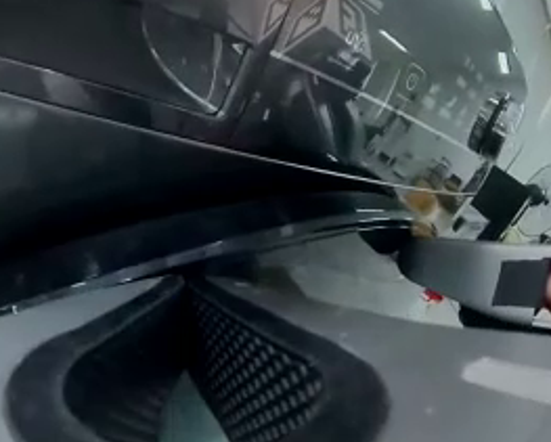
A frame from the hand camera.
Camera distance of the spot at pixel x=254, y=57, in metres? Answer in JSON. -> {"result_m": 0.105}
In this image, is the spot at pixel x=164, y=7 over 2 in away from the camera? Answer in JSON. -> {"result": true}
